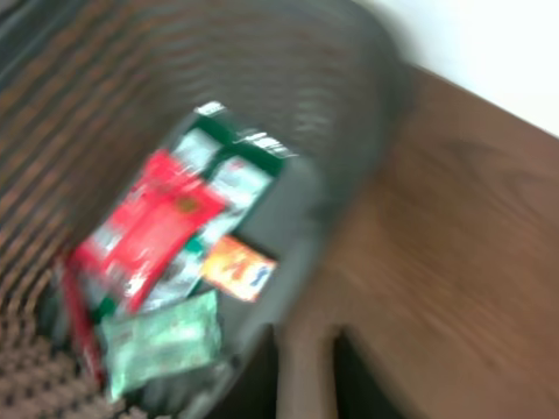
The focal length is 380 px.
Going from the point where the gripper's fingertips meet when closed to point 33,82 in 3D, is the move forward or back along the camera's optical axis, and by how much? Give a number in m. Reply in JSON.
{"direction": "forward", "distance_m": 0.238}

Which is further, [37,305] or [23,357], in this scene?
[37,305]

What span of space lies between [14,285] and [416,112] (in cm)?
56.5

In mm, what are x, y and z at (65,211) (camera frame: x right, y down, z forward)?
(-239, 2, 436)

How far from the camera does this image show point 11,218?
379 mm

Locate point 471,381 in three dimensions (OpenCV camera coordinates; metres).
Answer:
(0.238, 0.214, 0.452)

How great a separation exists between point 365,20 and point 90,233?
1.291ft

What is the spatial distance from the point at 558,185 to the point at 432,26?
291 mm

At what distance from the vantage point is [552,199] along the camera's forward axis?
51.3cm

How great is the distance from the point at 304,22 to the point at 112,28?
18.6 centimetres

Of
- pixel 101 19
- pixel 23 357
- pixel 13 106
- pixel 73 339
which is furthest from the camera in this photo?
pixel 73 339

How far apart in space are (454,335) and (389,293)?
0.096 metres

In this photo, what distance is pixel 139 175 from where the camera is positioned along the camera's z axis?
502 millimetres

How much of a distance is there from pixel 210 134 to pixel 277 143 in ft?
0.308

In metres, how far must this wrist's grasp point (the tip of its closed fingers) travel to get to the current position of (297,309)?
0.406

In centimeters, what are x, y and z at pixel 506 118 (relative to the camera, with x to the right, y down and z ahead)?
(34.6, -13.9, 55.3)

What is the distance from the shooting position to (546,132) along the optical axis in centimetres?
54.1

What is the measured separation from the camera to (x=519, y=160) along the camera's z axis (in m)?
0.533

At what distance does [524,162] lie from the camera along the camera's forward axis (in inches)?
20.91

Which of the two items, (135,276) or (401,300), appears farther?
(401,300)

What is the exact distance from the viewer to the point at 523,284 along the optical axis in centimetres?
48.1

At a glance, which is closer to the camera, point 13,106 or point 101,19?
point 13,106

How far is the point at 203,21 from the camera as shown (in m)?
0.413

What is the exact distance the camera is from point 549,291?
1.564 ft

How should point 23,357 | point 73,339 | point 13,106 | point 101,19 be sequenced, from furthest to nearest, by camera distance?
point 73,339 > point 23,357 > point 101,19 > point 13,106

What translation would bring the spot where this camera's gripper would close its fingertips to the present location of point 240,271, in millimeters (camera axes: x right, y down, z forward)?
(-50, 39, 350)

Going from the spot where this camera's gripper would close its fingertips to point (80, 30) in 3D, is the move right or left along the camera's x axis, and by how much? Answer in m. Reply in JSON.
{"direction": "left", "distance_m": 0.182}
